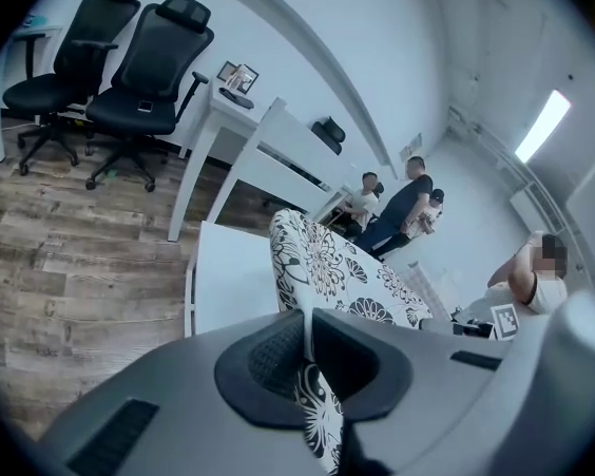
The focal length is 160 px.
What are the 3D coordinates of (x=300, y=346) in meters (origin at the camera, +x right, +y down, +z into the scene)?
(0.001, 0.073, 0.094)

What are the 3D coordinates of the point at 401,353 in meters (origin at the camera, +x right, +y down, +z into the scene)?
(0.042, 0.048, 0.050)

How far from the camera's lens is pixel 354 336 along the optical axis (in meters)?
0.067

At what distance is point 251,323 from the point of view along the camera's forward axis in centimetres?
8.4

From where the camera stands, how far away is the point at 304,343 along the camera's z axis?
0.097 meters

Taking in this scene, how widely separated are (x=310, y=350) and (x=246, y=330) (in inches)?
2.04

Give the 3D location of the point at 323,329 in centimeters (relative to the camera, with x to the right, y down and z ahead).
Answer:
(1.5, 5.6, 8.8)

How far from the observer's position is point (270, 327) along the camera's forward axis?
79 mm

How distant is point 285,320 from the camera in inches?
3.49

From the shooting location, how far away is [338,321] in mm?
83

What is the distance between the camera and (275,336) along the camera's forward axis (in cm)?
7.6

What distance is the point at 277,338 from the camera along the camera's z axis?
0.077 m

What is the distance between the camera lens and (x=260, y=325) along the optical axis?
0.080 metres
